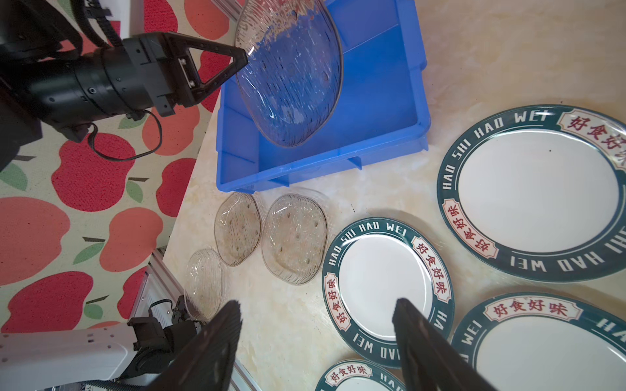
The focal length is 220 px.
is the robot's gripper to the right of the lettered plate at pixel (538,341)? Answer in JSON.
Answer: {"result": false}
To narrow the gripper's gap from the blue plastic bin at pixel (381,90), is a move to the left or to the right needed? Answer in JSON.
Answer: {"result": "right"}
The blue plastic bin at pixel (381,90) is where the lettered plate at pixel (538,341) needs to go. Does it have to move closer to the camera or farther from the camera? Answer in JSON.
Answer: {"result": "farther"}
